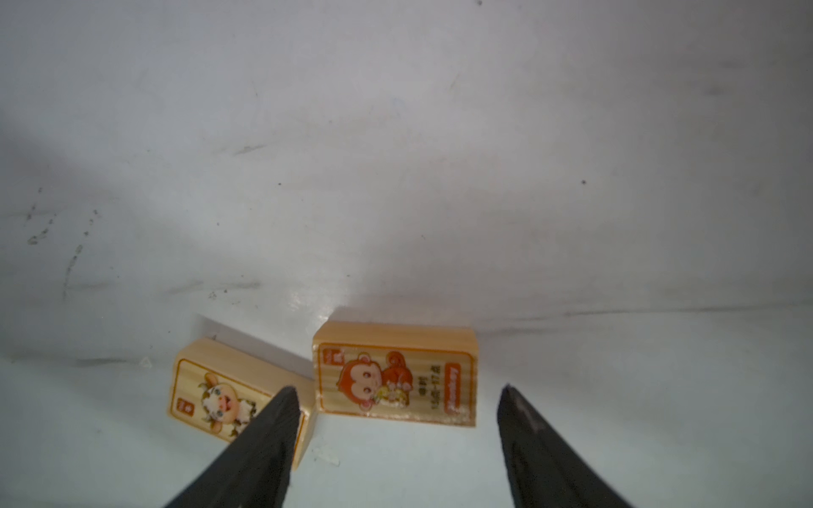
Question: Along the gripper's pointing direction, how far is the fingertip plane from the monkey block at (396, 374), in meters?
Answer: Something like 0.010m.

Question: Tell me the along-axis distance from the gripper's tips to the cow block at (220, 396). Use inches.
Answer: It's 0.6in.

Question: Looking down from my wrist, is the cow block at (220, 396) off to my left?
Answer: yes

